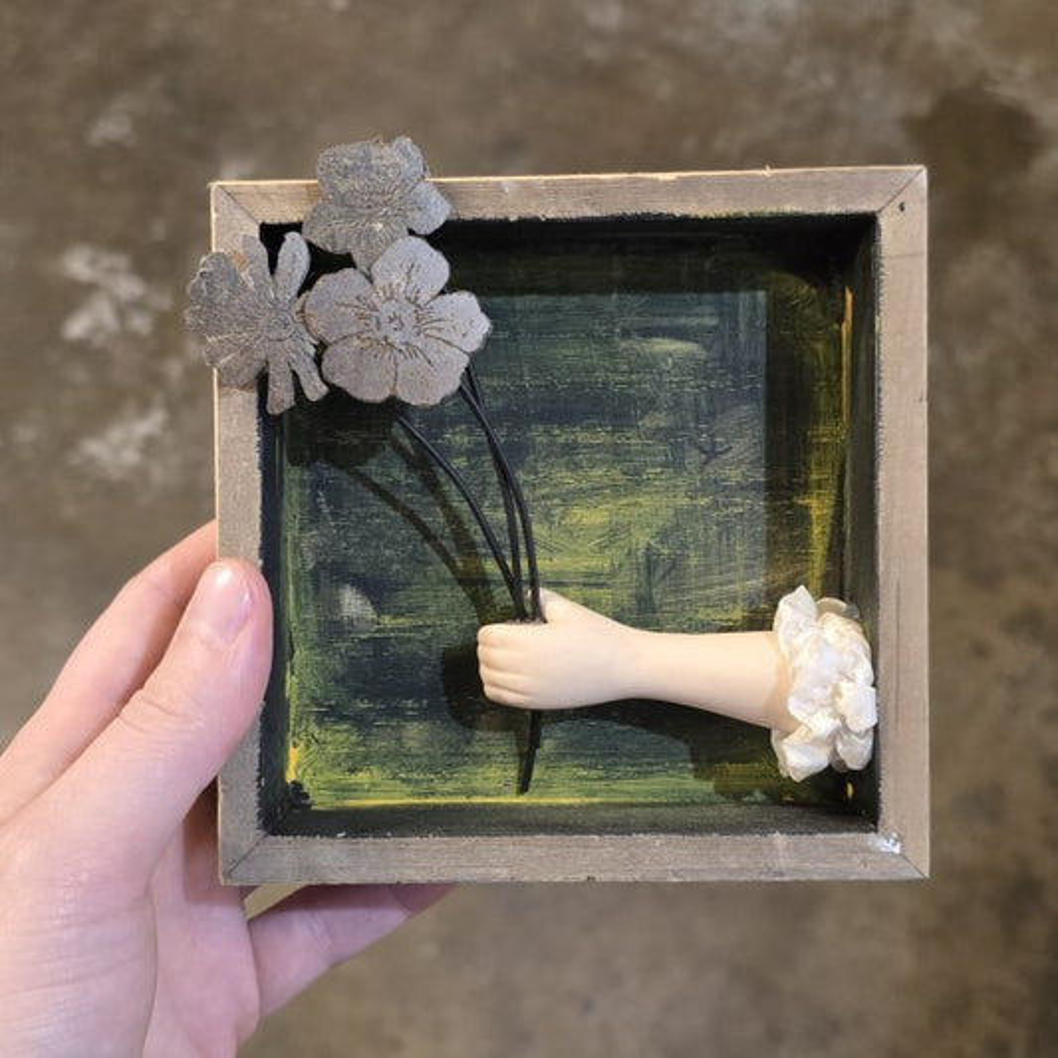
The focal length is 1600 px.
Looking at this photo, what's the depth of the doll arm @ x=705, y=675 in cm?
Close to 29.3 cm.
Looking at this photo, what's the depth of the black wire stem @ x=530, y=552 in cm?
Close to 29.4 cm.
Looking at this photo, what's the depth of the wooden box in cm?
Close to 31.3 cm.
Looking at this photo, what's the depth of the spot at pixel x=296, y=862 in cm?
Close to 28.5 cm.
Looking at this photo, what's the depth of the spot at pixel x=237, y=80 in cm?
Close to 40.1 cm.
